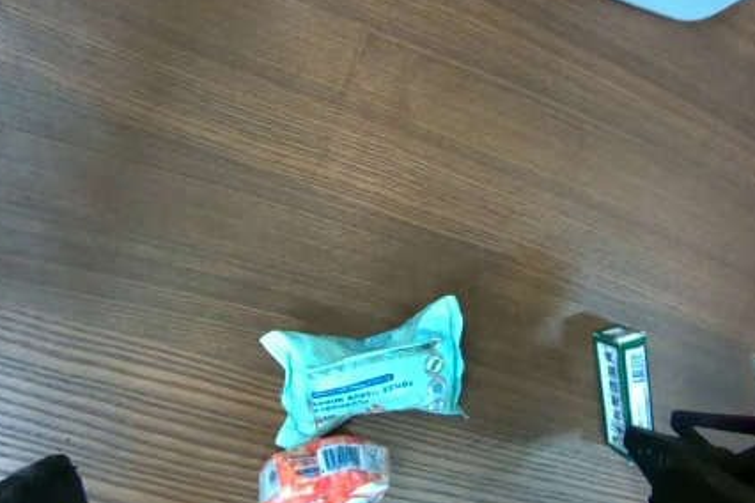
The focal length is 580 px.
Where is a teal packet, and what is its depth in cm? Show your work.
Pixel: (392, 371)
Opposite edges: (284, 388), (460, 354)
Size in the image = sqrt((460 - 284)^2 + (388 - 354)^2) = 179 px
Real size ≈ 10.6 cm
Depth = focal length * real size / size in the image = 580 * 10.6 / 179 = 34.3 cm
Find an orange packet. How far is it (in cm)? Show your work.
Pixel: (321, 477)
Opposite edges: (261, 473), (387, 473)
Size in the image = 387 - 261 = 126 px
Real size ≈ 7.3 cm
Depth = focal length * real size / size in the image = 580 * 7.3 / 126 = 33.6 cm
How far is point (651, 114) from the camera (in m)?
0.42
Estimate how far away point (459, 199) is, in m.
0.38
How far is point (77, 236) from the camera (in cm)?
32.2
